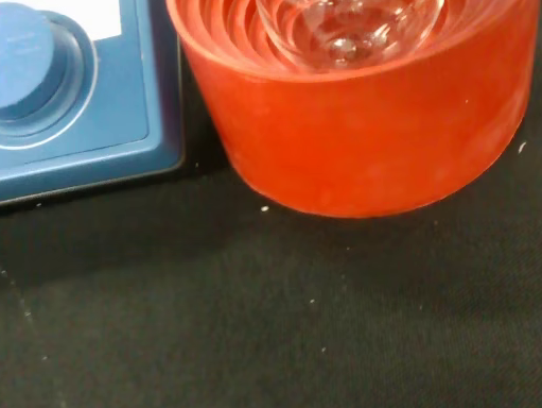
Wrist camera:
Prompt: What distance is there between the stand located at (365, 129) and the spot at pixel (529, 91)?
1) 7 centimeters
2) 12 centimeters
Response: 1

Prompt: Give me the range from the camera to the stand located at (365, 129).
1) 23 centimeters
2) 15 centimeters
Response: 2

Prompt: Tell me how far into the scene the spot at pixel (97, 84) sits, measured from the camera.
1) 18 centimeters
2) 9 centimeters
3) 35 centimeters
Response: 1

Prompt: what is distance of the spot at pixel (529, 91) to the camera
1) 9 centimeters
2) 19 centimeters
3) 5 centimeters
Response: 2

Prompt: How far off is the spot at pixel (83, 375) from the spot at pixel (97, 84)?
1) 3 centimeters
2) 5 centimeters
3) 8 centimeters
Response: 3

Prompt: what depth is the spot at pixel (273, 239) at
1) 18 centimeters
2) 4 centimeters
3) 8 centimeters
Response: 1

Prompt: What's the distance to the spot at pixel (83, 375) from the camera position?
1) 76 centimeters
2) 16 centimeters
3) 35 centimeters
4) 8 centimeters
Response: 2

